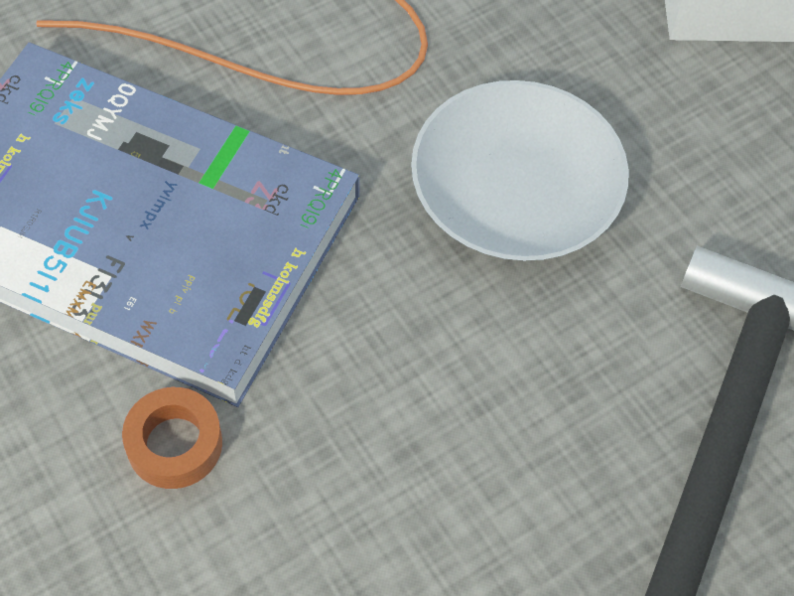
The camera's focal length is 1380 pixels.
Can you tell how far the book at (156, 223) is from the camera?
[A] 83.4cm
[B] 280.9cm
[C] 515.7cm
[D] 153.0cm

[A]

Can you tell how far the bowl at (520, 170) is from the camera?
[A] 161.4cm
[B] 88.5cm

[B]

Can you tell how far the spot at (443, 439) is from the camera?
[A] 126.1cm
[B] 79.7cm

[B]

Can you tell how far the spot at (519, 89) is from the camera?
[A] 89.3cm
[B] 41.7cm

[A]

